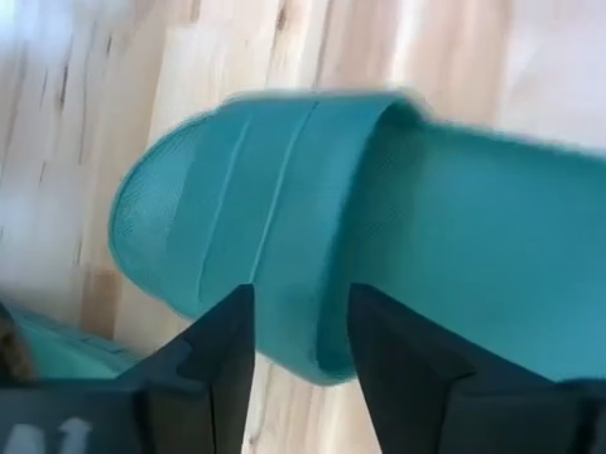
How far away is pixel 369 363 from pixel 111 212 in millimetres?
162

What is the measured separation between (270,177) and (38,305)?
205 mm

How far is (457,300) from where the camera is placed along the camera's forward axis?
0.488 feet

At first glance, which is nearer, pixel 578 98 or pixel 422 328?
pixel 422 328

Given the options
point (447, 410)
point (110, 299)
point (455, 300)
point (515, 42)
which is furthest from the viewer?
point (110, 299)

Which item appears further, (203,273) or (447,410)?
(203,273)

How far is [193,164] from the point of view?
165mm

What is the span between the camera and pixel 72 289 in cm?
24.2

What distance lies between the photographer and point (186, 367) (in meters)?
0.061

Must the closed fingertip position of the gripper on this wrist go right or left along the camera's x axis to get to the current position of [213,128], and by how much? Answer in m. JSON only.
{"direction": "left", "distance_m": 0.036}

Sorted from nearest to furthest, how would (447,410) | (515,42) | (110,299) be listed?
(447,410) < (515,42) < (110,299)

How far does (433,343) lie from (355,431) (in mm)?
126

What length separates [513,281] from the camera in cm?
14.4

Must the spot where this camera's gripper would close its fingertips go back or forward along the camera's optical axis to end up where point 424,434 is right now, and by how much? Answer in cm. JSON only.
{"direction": "back", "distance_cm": 4.3}

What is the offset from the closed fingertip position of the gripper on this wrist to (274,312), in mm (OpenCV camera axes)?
(-10, 8, 27)

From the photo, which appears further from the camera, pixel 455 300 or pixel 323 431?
pixel 323 431

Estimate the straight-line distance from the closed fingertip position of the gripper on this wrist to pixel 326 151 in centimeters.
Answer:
5.3

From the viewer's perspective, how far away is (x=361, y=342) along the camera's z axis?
3.66 inches

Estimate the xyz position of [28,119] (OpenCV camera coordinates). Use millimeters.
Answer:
(-195, -77, 273)

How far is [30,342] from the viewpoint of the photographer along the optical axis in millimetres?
222

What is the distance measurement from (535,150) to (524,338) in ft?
0.208

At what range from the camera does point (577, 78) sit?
0.164 meters

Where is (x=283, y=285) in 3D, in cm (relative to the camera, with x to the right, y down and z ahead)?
(-0.7, 2.0, 13.6)

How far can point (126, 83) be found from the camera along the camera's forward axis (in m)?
0.244

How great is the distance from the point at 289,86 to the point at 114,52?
5.06 inches

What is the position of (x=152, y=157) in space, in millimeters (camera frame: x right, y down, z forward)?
(-74, -34, 195)

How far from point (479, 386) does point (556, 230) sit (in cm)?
10.4
